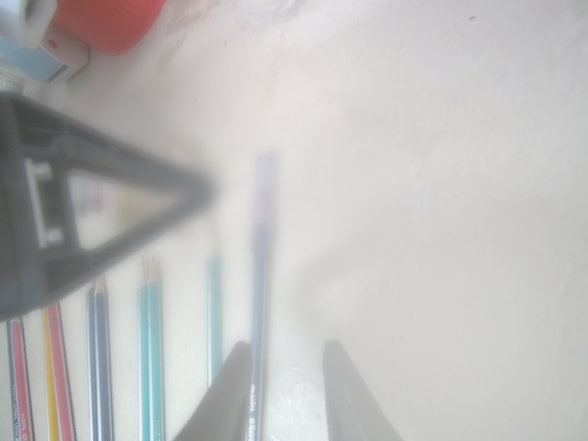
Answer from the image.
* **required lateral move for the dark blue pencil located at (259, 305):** Left
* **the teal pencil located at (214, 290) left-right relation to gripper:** Left
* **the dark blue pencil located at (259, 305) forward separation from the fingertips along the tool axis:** 3.3 centimeters
